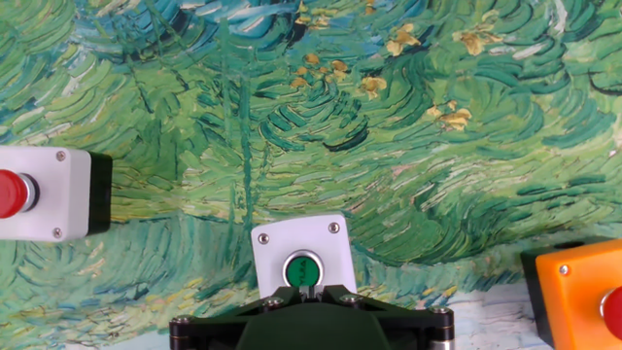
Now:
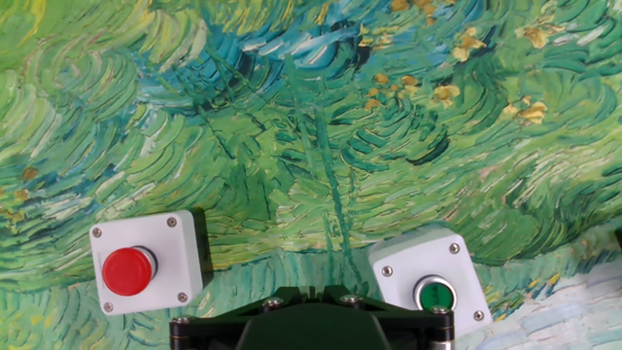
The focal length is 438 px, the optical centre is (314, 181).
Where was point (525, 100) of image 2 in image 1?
[450, 105]
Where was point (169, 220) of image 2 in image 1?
[59, 153]
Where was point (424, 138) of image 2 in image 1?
[344, 125]
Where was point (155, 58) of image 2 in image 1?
[95, 2]
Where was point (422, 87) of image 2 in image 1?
[350, 75]
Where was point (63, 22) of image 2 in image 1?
out of view
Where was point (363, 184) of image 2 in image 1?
[277, 161]
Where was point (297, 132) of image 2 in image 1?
[220, 98]
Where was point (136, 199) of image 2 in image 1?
[50, 137]
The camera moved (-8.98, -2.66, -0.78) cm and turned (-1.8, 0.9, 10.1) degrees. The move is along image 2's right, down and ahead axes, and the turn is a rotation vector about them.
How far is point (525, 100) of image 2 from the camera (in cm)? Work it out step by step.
In image 1: (450, 105)
Lens distortion: small
Without the rotation = (450, 105) rotated by (1.8, -0.9, -10.1) degrees = (427, 69)
Shift in x = 427 - 525 = -98 px
Pixels from centre = 427 - 314 = 113 px
Depth = (focal length * move right - pixels from centre * move ahead) / shift = (438 * (-8.98) - 113 * (-0.78)) / (-98) = (-3933.24 - (-88.14)) / (-98) = -3845.1 / (-98) = 39.2 cm
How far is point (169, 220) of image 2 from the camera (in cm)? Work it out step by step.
In image 1: (59, 153)
Lens distortion: small
Without the rotation = (59, 153) rotated by (1.8, -0.9, -10.1) degrees = (47, 185)
Shift in x = 47 - 169 = -122 px
Pixels from centre = 47 - 314 = -267 px
Depth = (focal length * move right - pixels from centre * move ahead) / shift = (438 * (-8.98) - (-267) * (-0.78)) / (-122) = (-3933.24 - 208.26) / (-122) = -4141.5 / (-122) = 33.9 cm
